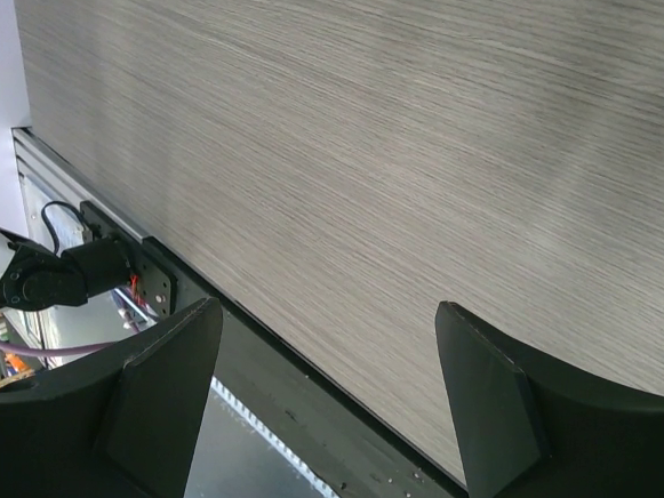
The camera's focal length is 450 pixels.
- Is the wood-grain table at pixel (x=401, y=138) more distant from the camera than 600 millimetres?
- no
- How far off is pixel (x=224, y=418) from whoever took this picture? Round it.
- About 53 centimetres from the camera.
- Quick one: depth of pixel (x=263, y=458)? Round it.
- 50 centimetres, roughly.
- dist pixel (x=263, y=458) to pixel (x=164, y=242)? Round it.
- Just about 27 centimetres.
